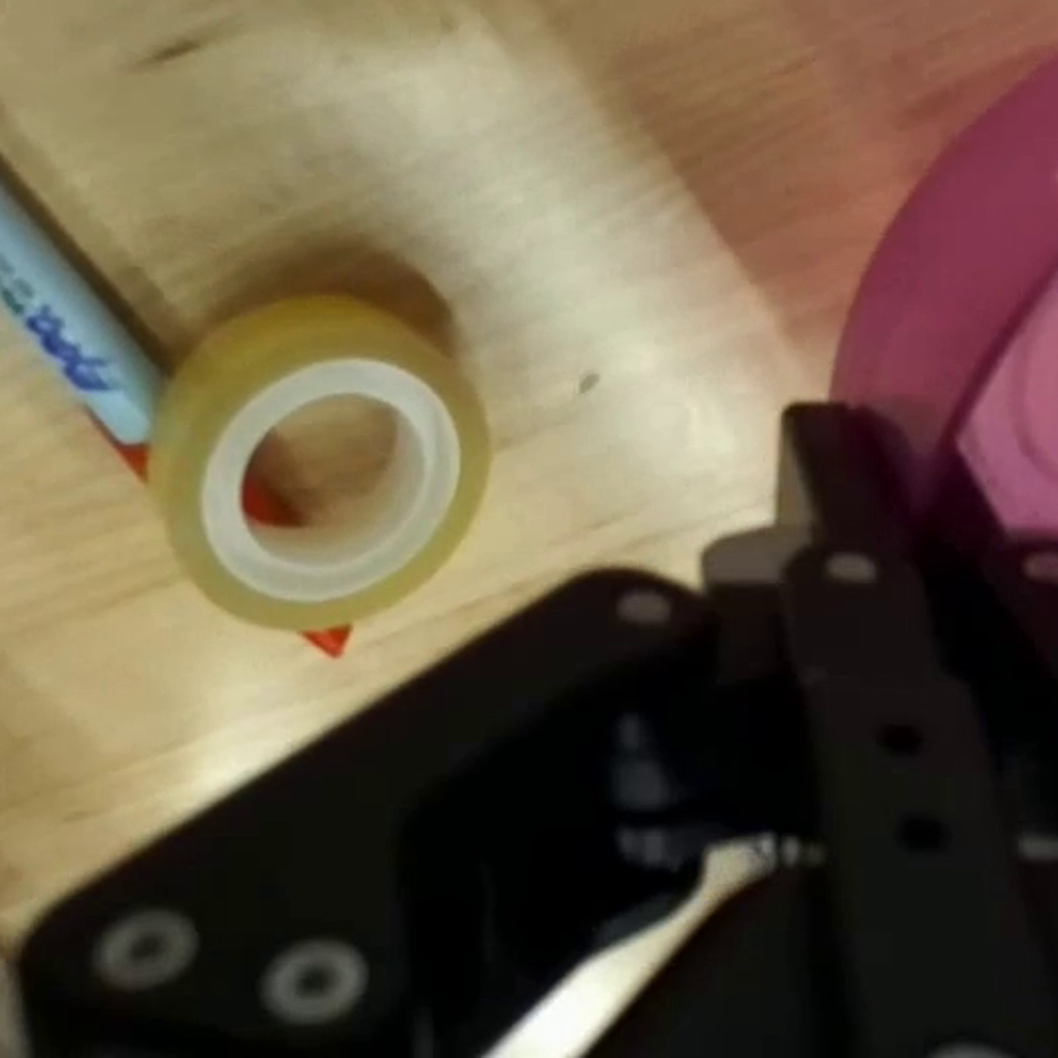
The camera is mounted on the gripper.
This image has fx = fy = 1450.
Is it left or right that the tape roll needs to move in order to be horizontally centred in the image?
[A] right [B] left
A
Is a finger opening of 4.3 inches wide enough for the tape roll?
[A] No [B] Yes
B
